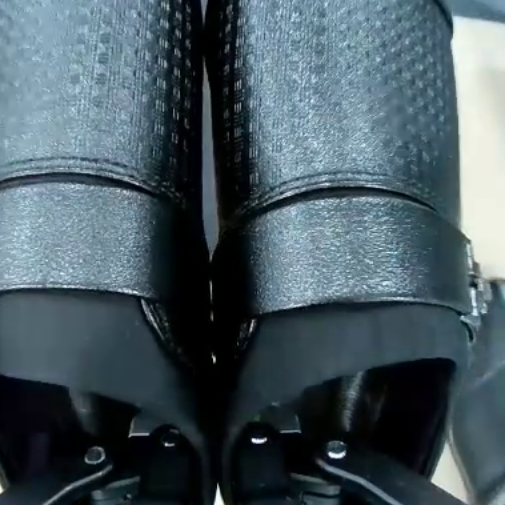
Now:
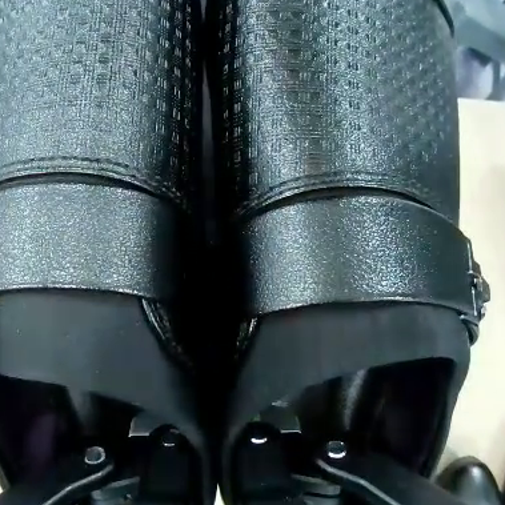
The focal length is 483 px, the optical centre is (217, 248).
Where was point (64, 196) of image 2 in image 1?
moved
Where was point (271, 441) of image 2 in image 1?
on the gripper
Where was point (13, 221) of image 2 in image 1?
moved
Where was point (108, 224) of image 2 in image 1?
moved
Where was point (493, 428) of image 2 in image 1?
out of view
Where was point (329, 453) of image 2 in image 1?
on the gripper
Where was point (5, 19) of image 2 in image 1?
moved
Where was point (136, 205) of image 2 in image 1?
moved
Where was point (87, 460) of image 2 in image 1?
on the gripper
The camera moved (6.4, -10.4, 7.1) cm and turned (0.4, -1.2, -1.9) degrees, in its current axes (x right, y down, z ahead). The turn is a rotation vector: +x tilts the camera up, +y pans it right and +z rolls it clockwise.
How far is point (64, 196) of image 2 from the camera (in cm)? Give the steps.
Same point in image 1: it moved, so can't triangulate
Estimated depth ≈ 9.5 cm
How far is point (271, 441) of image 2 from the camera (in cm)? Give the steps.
Same point in image 1: it moves with the camera, so can't triangulate
Estimated depth ≈ 10.1 cm
